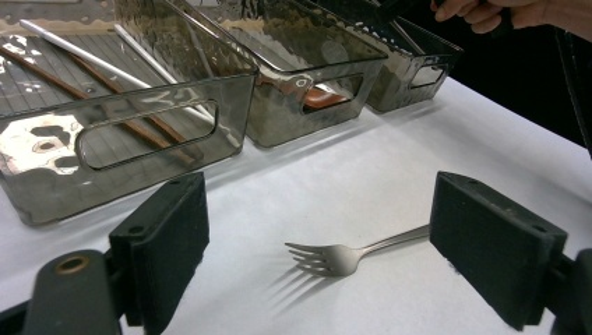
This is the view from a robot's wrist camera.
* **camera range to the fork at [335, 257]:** 202 mm
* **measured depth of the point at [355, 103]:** 326 mm
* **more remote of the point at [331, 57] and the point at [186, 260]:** the point at [331, 57]
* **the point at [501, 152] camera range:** 388 mm
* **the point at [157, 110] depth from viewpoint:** 172 mm
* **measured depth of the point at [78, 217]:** 181 mm
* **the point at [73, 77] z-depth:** 273 mm
